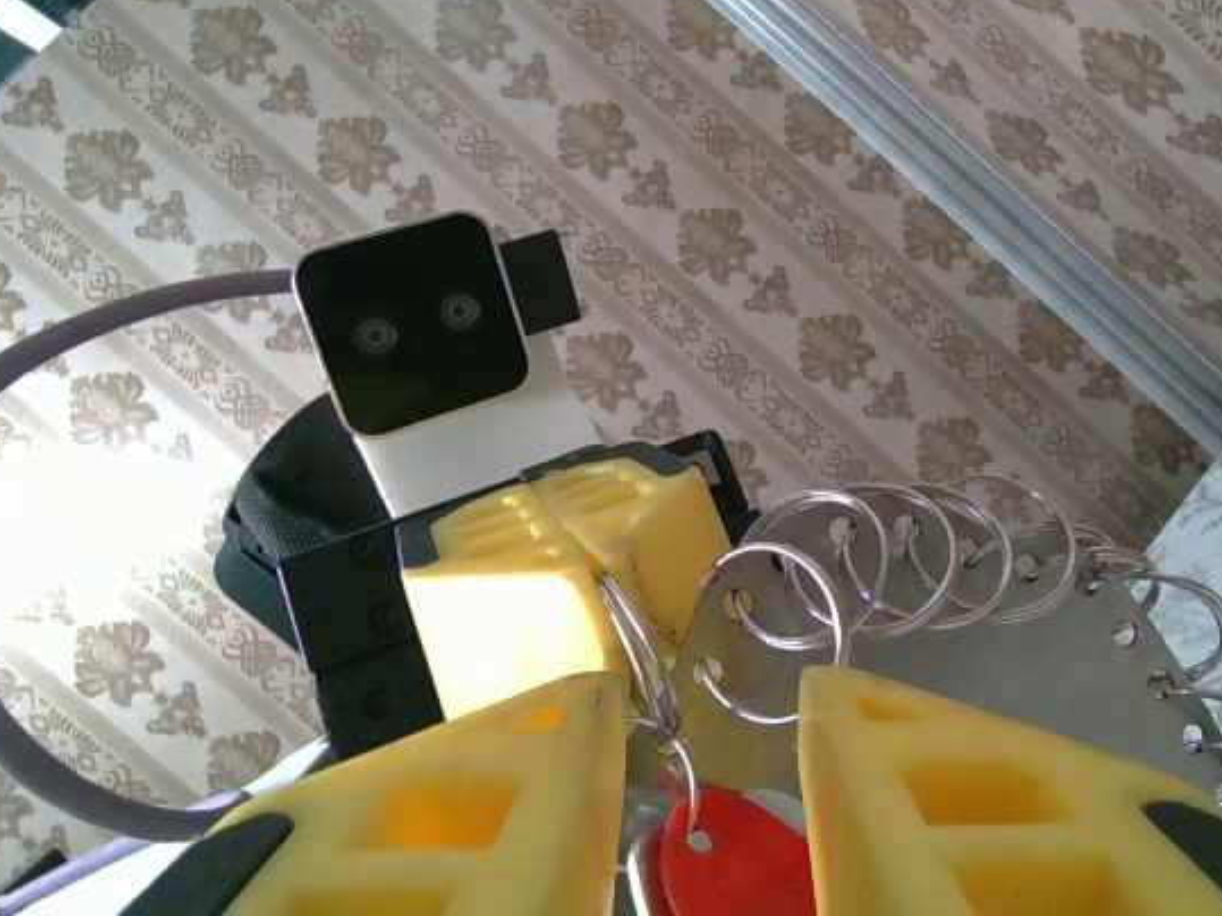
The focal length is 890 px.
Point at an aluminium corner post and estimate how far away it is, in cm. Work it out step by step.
Position in the image: (921, 146)
Edge pixels: (869, 142), (910, 96)
Size in pixels = √((910 - 869)² + (142 - 96)²) = 62 px
True size ≈ 5.0 cm
Distance from the camera = focal length · true size / size in pixels = 890 · 5.0 / 62 = 71.8 cm
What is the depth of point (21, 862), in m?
0.672
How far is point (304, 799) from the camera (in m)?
0.066
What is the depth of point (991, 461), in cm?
76.5
